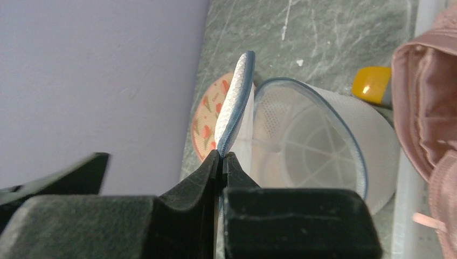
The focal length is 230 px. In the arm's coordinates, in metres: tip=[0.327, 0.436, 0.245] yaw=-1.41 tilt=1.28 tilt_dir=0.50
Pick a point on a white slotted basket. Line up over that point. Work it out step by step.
White slotted basket: pixel (414, 240)
Where the gripper would land: (365, 173)
Error right in the image: about 0.063 m
Error up in the image: about -0.057 m
Image right, in the arm's axes = (cos(yaw), sin(yaw)) = (cos(-1.41), sin(-1.41)) = (0.160, -0.987)
Image up, in the arm's axes = (-sin(yaw), cos(yaw)) = (0.987, 0.160)
Move = error right * image right + error up * image up = 0.063 * (0.160, -0.987) + (-0.057) * (0.987, 0.160) = (-0.046, -0.071) m
New position = tip + move = (0.327, 0.436) + (-0.046, -0.071) = (0.281, 0.365) m
Distance to move = sqrt((-0.046)^2 + (-0.071)^2) = 0.085 m
Lined up already (within 0.02 m)? 0.085 >= 0.02, so no
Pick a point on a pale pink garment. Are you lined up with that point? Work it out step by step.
Pale pink garment: pixel (424, 59)
Where the gripper would land: (365, 173)
Error right in the image: about 0.094 m
Error up in the image: about 0.070 m
Image right, in the arm's axes = (cos(yaw), sin(yaw)) = (cos(-1.41), sin(-1.41)) = (0.160, -0.987)
Image up, in the arm's axes = (-sin(yaw), cos(yaw)) = (0.987, 0.160)
Move = error right * image right + error up * image up = 0.094 * (0.160, -0.987) + 0.070 * (0.987, 0.160) = (0.084, -0.082) m
New position = tip + move = (0.327, 0.436) + (0.084, -0.082) = (0.411, 0.354) m
Distance to move = sqrt(0.084^2 + (-0.082)^2) = 0.117 m
Lined up (within 0.02 m)? 0.117 >= 0.02, so no
